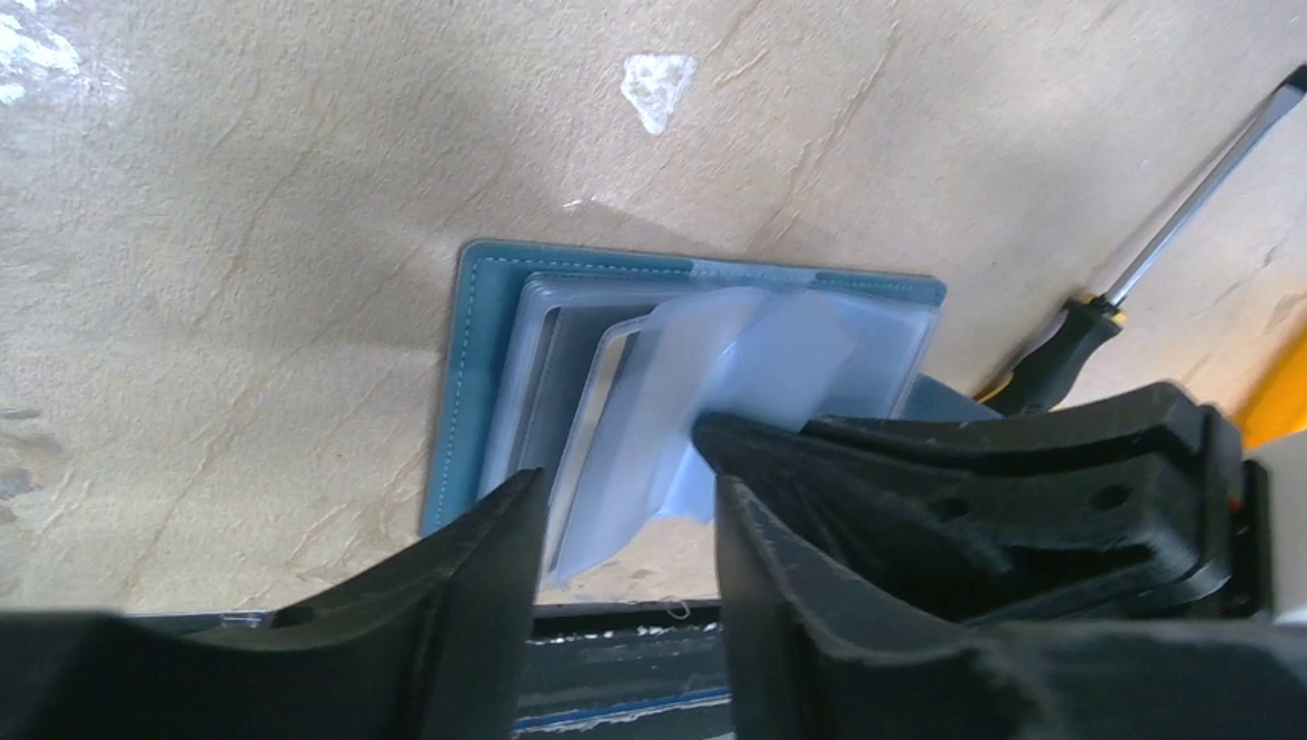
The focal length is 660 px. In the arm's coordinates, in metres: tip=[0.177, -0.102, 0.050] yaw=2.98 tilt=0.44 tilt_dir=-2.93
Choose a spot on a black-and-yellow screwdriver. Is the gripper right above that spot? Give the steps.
Black-and-yellow screwdriver: pixel (1031, 389)
Where the gripper would land: (570, 376)
Offset right in the image ~ 0.187 m
Offset up in the image ~ -0.057 m
Image right, in the arm's axes = (cos(yaw), sin(yaw)) = (cos(2.98), sin(2.98)) = (-0.987, 0.161)
Image up, in the arm's axes = (-sin(yaw), cos(yaw)) = (-0.161, -0.987)
Move = offset right * image right + offset up * image up = 0.187 * (-0.987, 0.161) + (-0.057) * (-0.161, -0.987) = (-0.175, 0.086) m
New position = tip + move = (0.177, -0.102) + (-0.175, 0.086) = (0.002, -0.016) m
Distance to move = sqrt((-0.175)**2 + 0.086**2) = 0.195 m
Lined up (within 0.02 m)? 0.195 >= 0.02, so no
